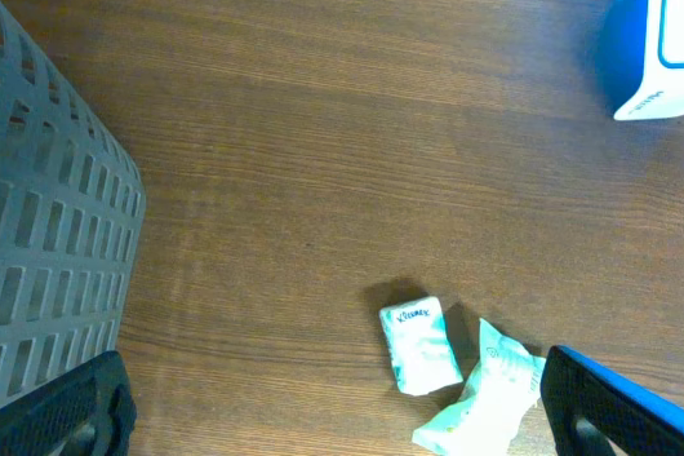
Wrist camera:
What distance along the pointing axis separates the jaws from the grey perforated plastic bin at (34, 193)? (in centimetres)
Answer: 12.7 cm
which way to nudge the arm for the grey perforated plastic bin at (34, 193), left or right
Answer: left
